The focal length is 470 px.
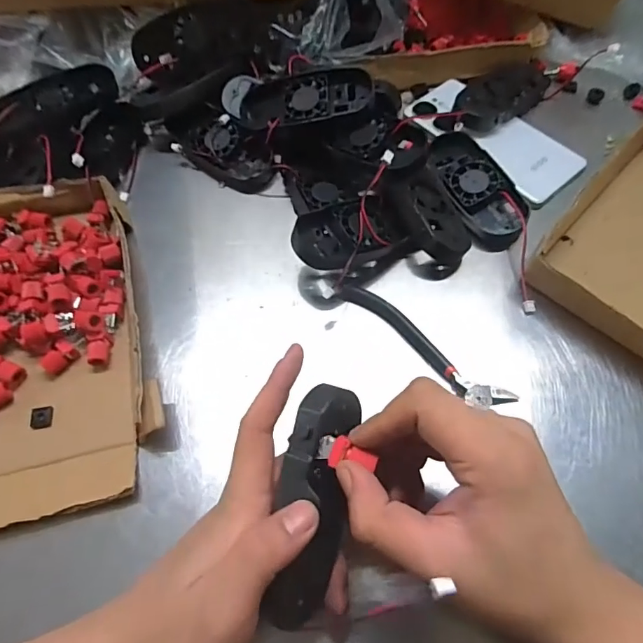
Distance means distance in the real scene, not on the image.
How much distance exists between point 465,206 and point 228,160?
0.696 feet

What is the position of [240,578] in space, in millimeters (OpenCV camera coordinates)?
(-33, 103, 190)

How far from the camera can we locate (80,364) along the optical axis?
13.57 inches

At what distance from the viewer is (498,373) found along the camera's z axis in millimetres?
370

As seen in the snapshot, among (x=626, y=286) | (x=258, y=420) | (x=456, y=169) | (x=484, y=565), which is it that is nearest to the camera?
(x=484, y=565)

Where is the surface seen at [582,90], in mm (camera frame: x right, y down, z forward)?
(267, -236, 484)

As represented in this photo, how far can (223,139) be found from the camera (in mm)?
427

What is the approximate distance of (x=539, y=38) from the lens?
480mm

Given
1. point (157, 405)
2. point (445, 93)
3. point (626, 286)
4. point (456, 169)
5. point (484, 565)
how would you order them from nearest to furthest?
point (484, 565) < point (157, 405) < point (626, 286) < point (456, 169) < point (445, 93)

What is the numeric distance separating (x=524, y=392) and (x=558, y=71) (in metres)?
0.347

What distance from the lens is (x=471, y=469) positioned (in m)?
0.190

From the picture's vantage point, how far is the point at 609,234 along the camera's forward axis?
39.0 cm

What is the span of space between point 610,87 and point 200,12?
0.410 metres

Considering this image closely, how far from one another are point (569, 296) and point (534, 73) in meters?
0.258

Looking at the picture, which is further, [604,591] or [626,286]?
[626,286]

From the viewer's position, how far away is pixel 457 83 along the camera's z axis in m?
0.474

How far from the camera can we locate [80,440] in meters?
0.339

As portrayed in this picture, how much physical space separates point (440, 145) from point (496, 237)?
0.111m

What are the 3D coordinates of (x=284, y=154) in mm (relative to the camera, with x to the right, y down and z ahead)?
(-32, -147, 416)

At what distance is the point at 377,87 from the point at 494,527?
0.371m

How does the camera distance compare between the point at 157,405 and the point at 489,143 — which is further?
the point at 489,143

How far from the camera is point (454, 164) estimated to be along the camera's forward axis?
1.370 feet

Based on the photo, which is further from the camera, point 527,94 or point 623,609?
point 527,94
